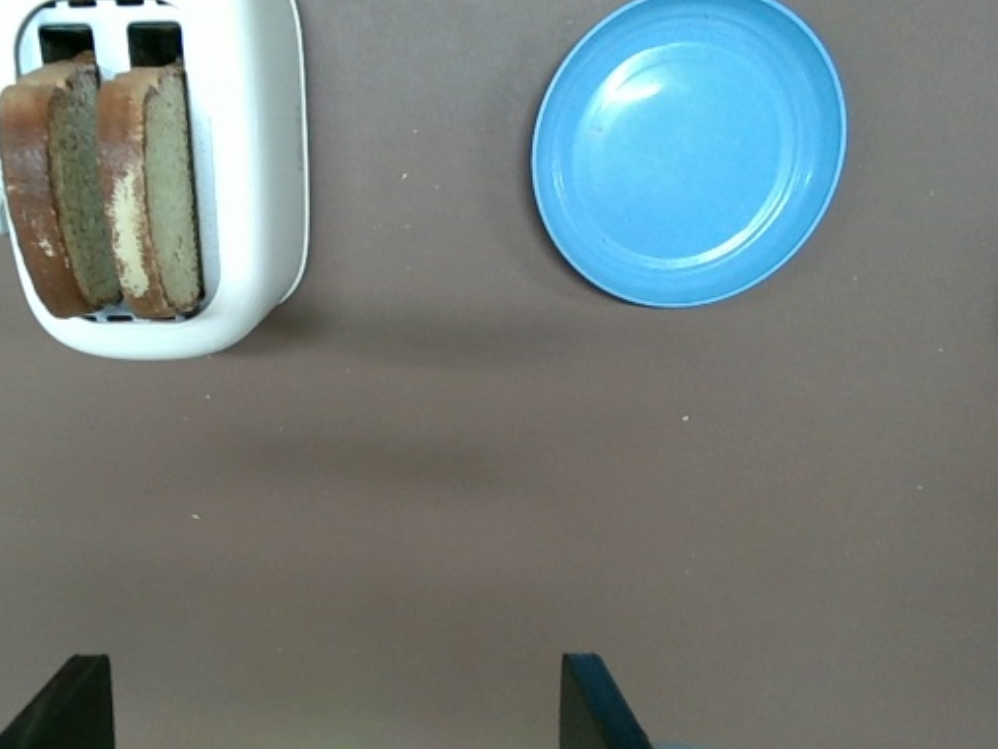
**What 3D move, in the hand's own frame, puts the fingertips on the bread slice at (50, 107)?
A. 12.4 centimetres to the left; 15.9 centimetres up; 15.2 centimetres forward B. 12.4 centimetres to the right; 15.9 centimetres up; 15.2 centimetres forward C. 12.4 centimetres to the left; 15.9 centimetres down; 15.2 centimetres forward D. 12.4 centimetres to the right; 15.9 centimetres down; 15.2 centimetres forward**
A.

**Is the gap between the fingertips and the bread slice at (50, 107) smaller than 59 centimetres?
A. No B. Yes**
B.

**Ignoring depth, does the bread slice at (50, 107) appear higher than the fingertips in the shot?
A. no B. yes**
B.

